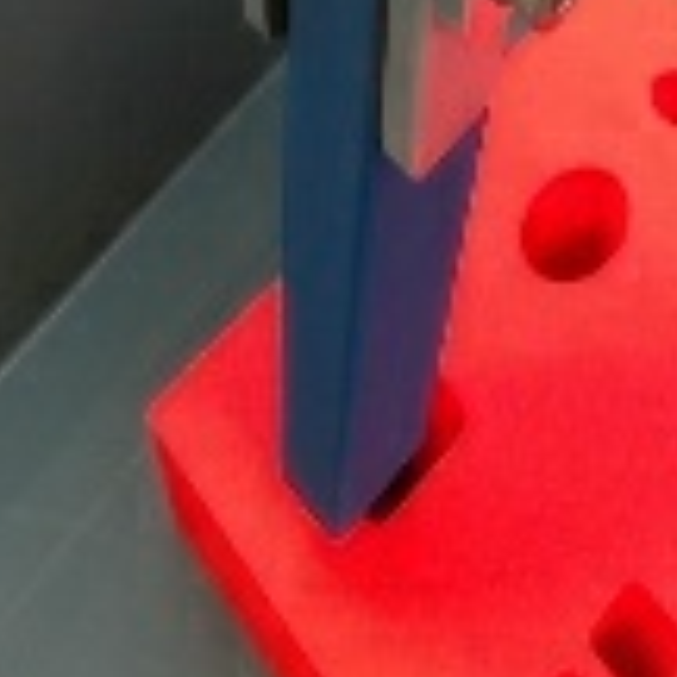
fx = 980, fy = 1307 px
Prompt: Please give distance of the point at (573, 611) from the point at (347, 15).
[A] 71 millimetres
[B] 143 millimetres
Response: B

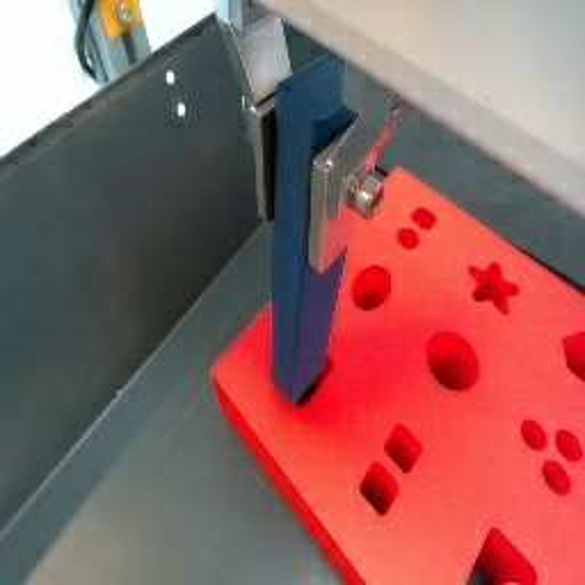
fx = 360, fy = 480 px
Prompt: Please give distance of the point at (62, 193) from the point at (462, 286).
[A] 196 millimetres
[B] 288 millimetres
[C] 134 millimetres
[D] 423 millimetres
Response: B

